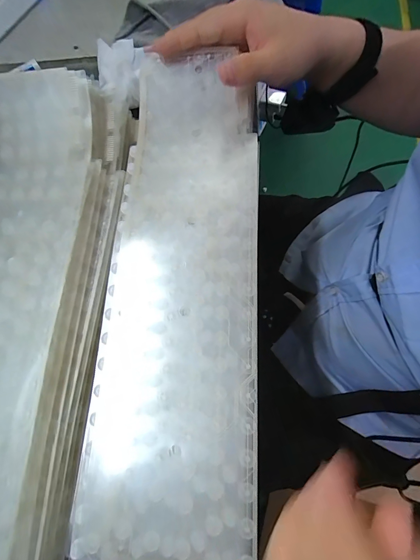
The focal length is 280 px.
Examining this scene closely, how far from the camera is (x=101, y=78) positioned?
346 mm

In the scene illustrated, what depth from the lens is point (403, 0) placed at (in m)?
1.624

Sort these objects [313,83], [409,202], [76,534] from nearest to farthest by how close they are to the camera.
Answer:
[76,534]
[409,202]
[313,83]

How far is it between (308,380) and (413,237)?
0.248 meters

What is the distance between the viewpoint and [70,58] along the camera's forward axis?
0.393m

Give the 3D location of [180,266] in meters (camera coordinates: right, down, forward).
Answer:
(-0.024, -0.011, 0.225)

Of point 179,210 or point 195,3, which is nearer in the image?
point 179,210

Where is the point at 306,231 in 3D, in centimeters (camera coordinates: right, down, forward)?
(16.2, -8.2, 48.2)

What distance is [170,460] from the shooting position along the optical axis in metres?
0.188

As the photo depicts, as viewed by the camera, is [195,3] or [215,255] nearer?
[215,255]

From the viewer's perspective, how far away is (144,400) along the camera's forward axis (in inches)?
7.87

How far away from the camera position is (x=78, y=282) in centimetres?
23.5

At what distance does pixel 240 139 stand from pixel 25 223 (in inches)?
8.02

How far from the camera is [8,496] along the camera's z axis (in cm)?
18.2

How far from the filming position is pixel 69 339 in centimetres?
22.1

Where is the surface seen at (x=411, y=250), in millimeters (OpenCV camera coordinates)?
(183, -27, 261)

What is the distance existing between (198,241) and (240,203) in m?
0.048

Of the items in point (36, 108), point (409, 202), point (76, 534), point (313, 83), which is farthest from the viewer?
point (313, 83)

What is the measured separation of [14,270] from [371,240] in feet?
1.209

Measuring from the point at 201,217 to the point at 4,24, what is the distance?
47.2 centimetres

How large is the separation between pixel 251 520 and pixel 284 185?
1002 mm

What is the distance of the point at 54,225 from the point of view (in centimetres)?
23.5

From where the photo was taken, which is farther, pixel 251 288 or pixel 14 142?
pixel 14 142
